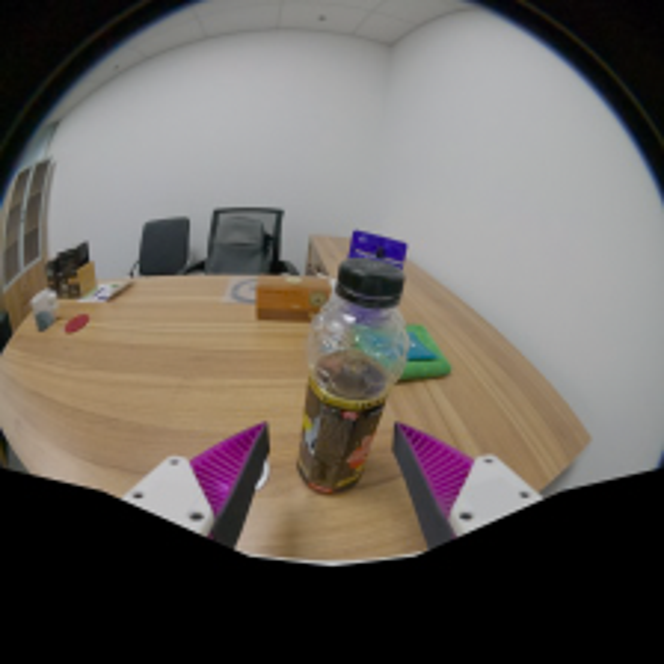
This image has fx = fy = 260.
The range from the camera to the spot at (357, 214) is 69.6in.
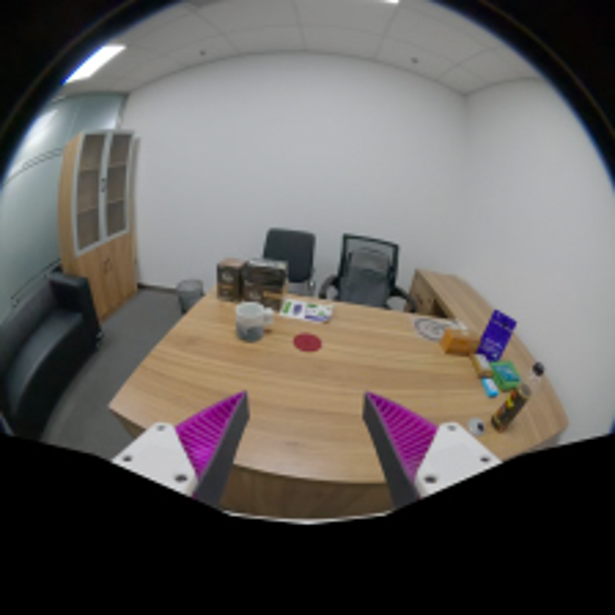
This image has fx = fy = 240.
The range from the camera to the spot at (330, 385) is 23.6in.
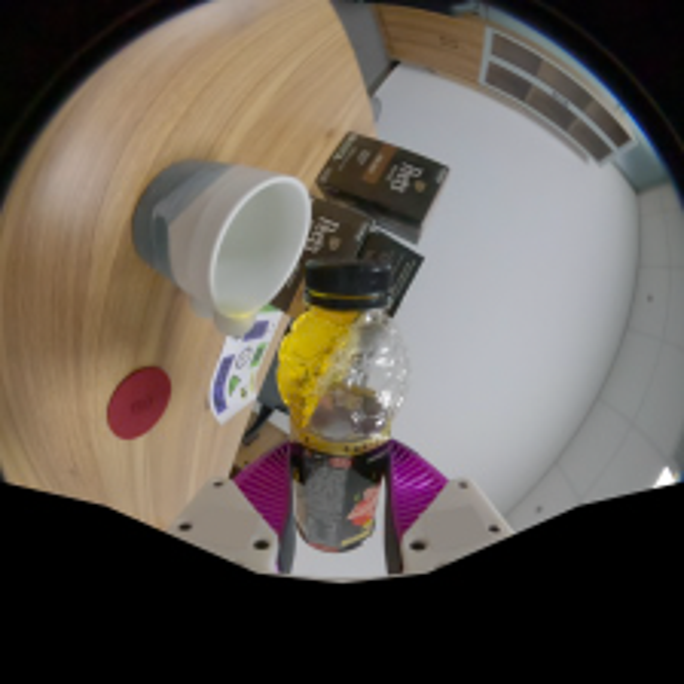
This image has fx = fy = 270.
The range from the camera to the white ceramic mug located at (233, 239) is 6.9in.
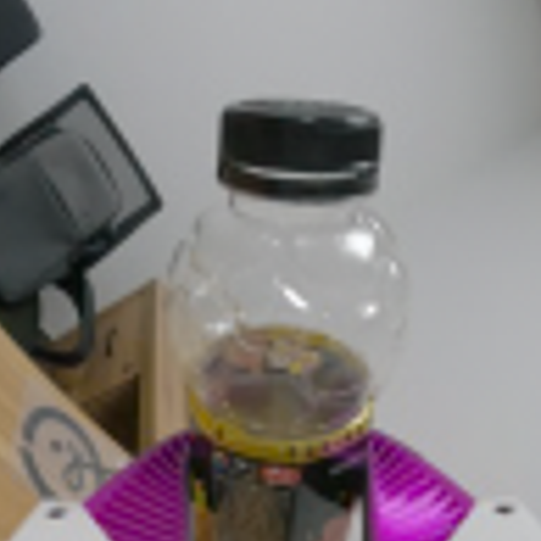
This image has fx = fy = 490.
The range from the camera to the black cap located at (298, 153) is 3.6in.
